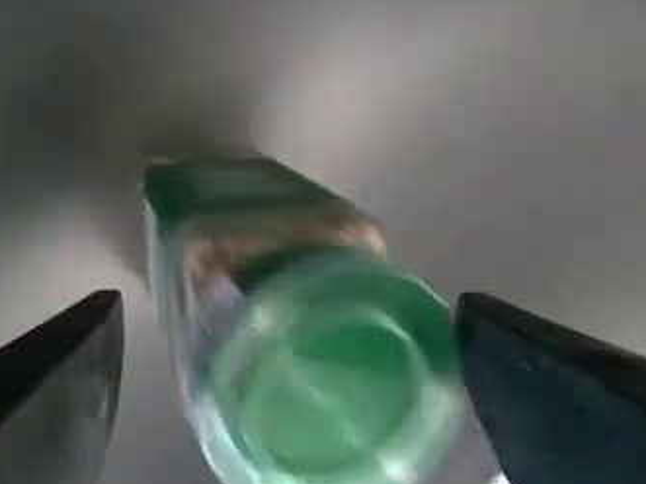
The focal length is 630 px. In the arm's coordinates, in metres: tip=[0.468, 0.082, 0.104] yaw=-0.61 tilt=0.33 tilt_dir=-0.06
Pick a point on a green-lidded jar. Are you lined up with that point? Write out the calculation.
Green-lidded jar: pixel (301, 367)
Spot straight below the gripper: (299, 318)
Error right in the picture ~ -0.005 m
Error up in the picture ~ -0.002 m
Picture right, in the arm's axes = (cos(yaw), sin(yaw)) = (cos(-0.61), sin(-0.61)) = (0.820, -0.573)
Picture up, in the arm's axes = (-sin(yaw), cos(yaw)) = (0.573, 0.820)
Move = error right * picture right + error up * picture up = -0.005 * (0.820, -0.573) + (-0.002) * (0.573, 0.820) = (-0.005, 0.001) m
Target = tip + move = (0.468, 0.082) + (-0.005, 0.001) = (0.463, 0.083) m
Length of the move = sqrt((-0.005)**2 + 0.001**2) = 0.005 m
Lined up (within 0.02 m)? 0.005 < 0.02, so yes
